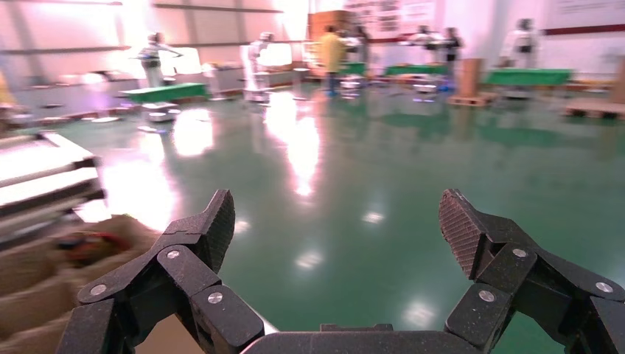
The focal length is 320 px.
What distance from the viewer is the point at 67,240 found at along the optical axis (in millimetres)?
456

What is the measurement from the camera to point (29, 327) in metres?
0.397

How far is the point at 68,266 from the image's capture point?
0.442m

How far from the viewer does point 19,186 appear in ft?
3.244

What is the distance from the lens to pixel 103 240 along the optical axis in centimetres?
46.8

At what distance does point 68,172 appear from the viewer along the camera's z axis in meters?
1.056

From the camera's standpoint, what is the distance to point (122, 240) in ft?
1.652

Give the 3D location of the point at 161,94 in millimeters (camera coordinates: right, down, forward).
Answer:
(-2389, -1338, 4986)

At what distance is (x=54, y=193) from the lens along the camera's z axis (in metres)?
0.999

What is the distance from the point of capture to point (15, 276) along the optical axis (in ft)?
1.435

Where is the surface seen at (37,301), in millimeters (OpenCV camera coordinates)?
(-345, 150, 397)

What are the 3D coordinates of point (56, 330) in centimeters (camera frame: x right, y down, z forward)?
(-27.4, 15.8, 33.8)

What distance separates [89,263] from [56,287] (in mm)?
54

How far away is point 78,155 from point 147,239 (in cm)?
77.5
